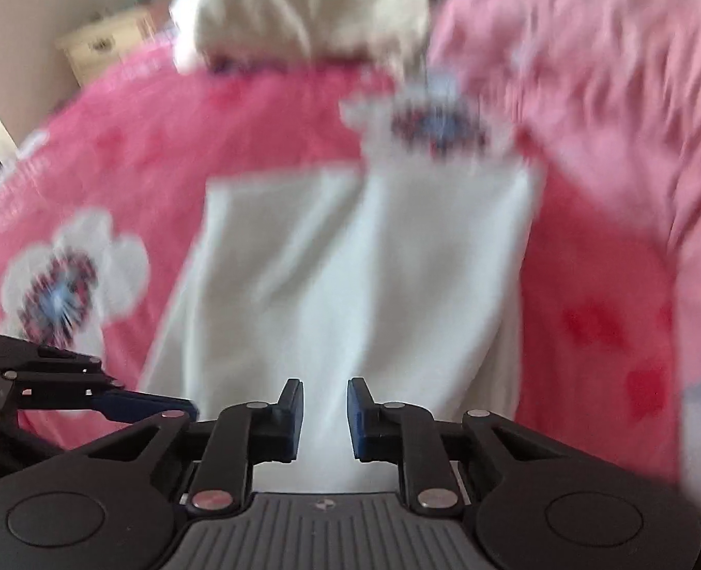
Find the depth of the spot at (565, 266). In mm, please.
Around 298 mm
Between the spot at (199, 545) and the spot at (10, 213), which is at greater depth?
The spot at (10, 213)
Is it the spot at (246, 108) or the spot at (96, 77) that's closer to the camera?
The spot at (246, 108)
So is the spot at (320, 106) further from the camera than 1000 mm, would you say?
Nope
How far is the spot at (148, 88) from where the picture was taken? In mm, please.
Around 591 mm
